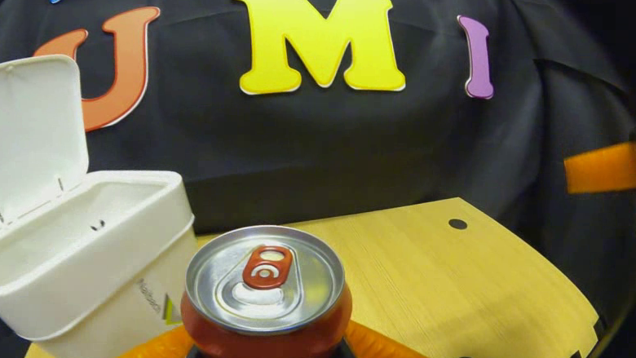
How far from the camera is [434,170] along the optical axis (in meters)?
0.637

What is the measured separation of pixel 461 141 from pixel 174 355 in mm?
715

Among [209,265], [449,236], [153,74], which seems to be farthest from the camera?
[449,236]

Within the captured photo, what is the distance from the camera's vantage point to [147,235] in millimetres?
144

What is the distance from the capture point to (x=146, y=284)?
0.141 m

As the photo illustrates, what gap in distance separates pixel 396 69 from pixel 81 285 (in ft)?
1.956

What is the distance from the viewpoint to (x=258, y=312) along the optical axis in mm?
79

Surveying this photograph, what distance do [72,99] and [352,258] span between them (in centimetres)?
52.9

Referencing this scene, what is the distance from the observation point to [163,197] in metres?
0.160

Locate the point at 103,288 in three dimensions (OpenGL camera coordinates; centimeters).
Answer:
(-12.6, -7.1, -10.2)

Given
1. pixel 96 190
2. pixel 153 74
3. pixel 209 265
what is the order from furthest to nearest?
pixel 153 74, pixel 96 190, pixel 209 265

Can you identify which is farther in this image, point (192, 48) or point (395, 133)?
point (395, 133)

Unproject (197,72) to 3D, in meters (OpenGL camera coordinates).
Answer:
(-0.201, 0.223, -0.394)

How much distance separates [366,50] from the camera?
0.456 m

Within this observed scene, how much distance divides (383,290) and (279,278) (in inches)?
14.07

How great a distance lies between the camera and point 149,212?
5.76 inches

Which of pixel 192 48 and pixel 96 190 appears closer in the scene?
pixel 96 190

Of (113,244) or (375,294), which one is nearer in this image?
(113,244)

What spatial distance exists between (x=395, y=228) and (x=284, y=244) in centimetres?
50.5

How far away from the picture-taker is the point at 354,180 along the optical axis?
0.571 metres

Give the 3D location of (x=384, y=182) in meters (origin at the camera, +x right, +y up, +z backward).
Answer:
(0.157, -0.006, -0.601)

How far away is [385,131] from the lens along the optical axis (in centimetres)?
53.6

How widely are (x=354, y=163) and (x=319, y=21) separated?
1.108 ft
